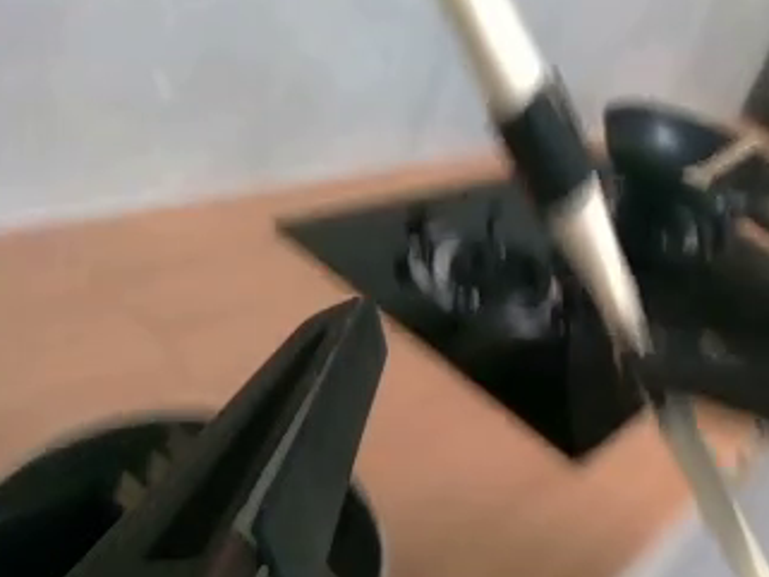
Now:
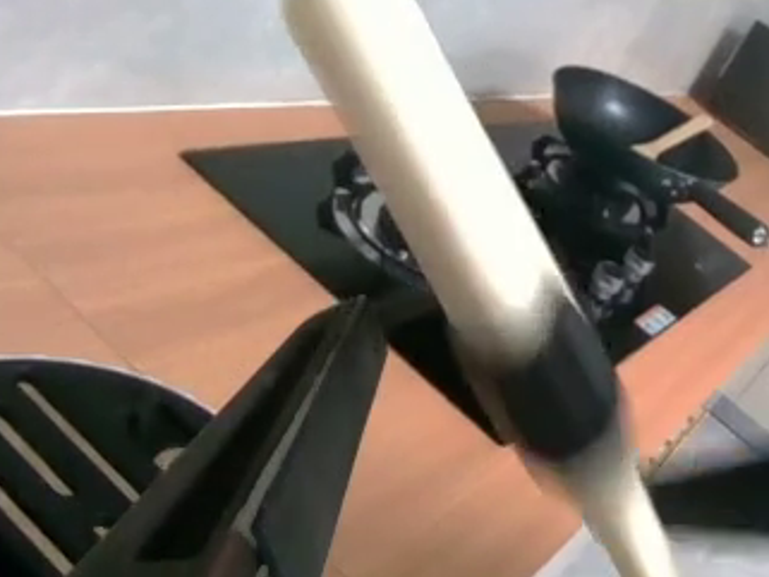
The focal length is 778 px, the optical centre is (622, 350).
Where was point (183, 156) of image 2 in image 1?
[280, 224]
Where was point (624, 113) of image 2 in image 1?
[673, 142]
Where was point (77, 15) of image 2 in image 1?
[178, 112]
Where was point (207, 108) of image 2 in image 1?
[292, 180]
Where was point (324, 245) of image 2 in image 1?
[403, 295]
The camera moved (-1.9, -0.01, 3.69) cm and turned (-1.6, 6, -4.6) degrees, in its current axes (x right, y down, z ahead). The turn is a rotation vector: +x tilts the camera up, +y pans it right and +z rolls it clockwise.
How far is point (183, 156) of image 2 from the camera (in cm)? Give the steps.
Same point in image 1: (280, 224)
Lens distortion: small
Without the rotation = (280, 224) rotated by (1.6, -6, 4.6) degrees = (189, 162)
Shift in x = 189 − 183 = 6 px, too small to triangulate
Depth by eye ≈ 72.5 cm
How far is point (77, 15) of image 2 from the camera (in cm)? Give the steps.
Same point in image 1: (178, 112)
Lens distortion: too large to triangulate
Depth by eye ≈ 69.1 cm
